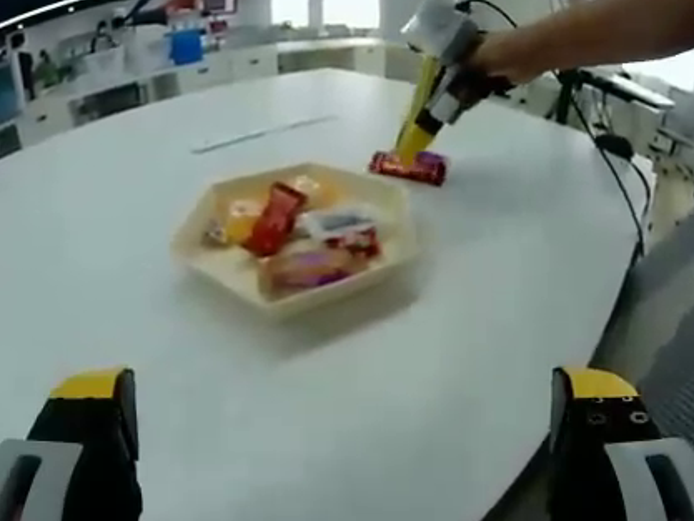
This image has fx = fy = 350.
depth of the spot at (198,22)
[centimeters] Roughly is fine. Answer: About 401 cm
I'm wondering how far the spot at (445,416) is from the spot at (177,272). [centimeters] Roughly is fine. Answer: About 24 cm
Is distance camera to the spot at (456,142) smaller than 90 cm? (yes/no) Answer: Yes
